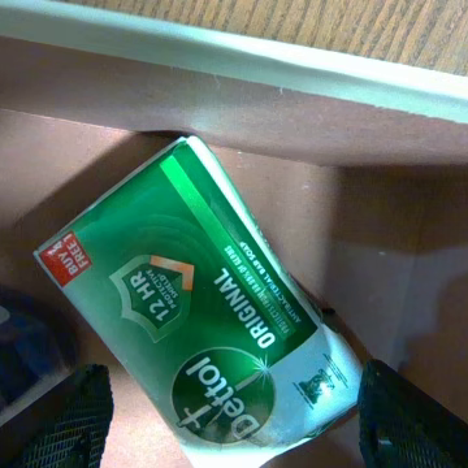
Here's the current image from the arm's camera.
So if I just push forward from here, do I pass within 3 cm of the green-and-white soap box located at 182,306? Yes.
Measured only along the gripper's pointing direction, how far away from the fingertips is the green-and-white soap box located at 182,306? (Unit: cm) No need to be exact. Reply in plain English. The green-and-white soap box located at 182,306 lies ahead of the gripper tips, along the gripper axis, by 2 cm.
